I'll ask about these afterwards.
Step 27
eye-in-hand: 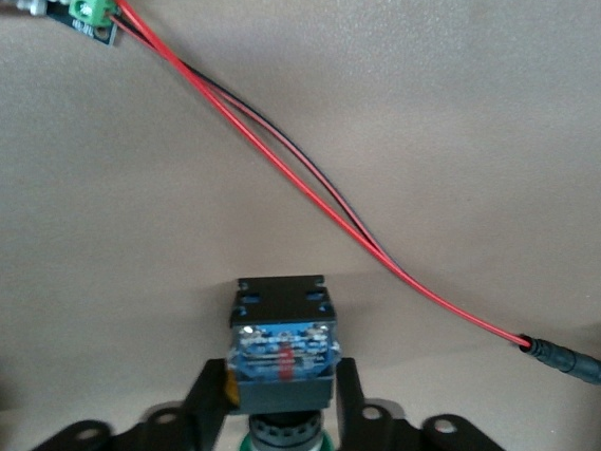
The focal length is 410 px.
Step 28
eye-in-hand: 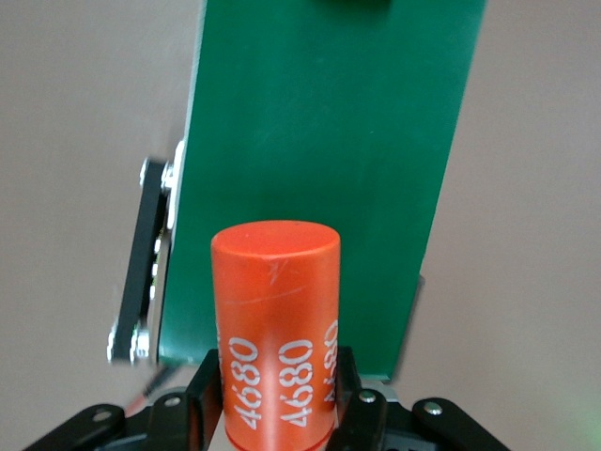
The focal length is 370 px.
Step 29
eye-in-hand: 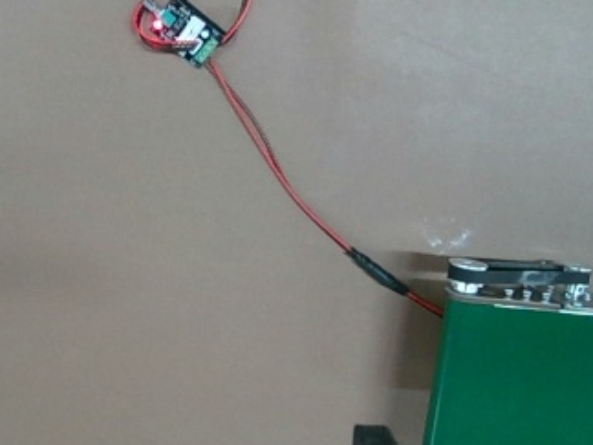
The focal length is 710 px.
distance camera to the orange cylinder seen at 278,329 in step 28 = 0.118 m.
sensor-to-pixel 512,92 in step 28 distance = 0.284 m.
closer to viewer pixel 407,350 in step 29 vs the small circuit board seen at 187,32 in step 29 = The small circuit board seen at 187,32 in step 29.
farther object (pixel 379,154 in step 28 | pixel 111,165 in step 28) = Pixel 111,165 in step 28.
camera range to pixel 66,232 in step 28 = 0.258 m.
